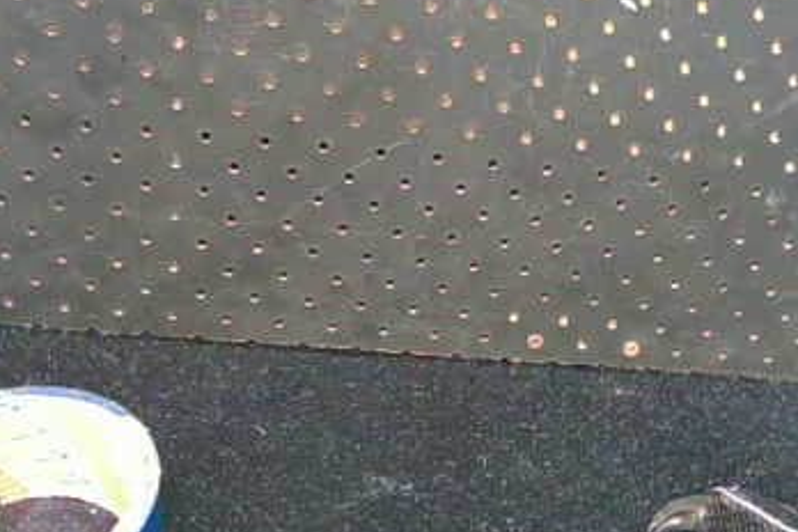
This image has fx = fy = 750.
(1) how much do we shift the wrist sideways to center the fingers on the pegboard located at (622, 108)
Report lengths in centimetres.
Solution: Around 10.9 cm to the right.
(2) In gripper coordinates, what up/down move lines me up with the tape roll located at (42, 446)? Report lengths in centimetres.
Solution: The gripper should go 9.9 cm down.
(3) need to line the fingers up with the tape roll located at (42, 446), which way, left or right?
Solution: The answer is left.
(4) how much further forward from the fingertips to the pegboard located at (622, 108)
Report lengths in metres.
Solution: That'd be 0.244 m.
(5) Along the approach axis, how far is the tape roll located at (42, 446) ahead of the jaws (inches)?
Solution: Roughly 4.8 in.
